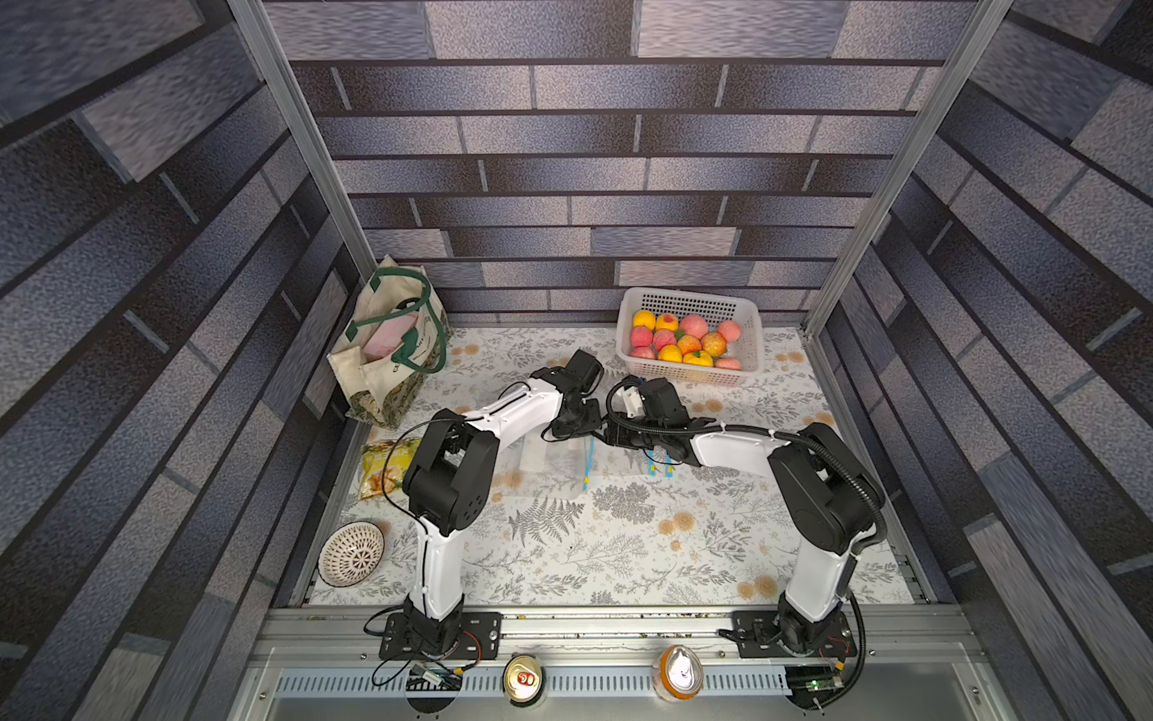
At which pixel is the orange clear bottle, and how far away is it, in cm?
(678, 671), 62.5 cm
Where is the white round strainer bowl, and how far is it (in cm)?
(351, 552), 83.1 cm
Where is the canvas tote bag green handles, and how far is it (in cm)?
(397, 340), 92.2 cm
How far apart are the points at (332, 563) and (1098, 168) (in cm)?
131.2
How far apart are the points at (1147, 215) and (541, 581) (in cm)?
99.2
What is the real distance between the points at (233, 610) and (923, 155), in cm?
148.9
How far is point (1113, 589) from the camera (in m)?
0.559
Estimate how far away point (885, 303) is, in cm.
97.3
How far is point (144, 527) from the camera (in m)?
0.551
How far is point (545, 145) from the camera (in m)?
0.899
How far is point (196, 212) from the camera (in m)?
0.617
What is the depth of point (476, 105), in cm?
83.6
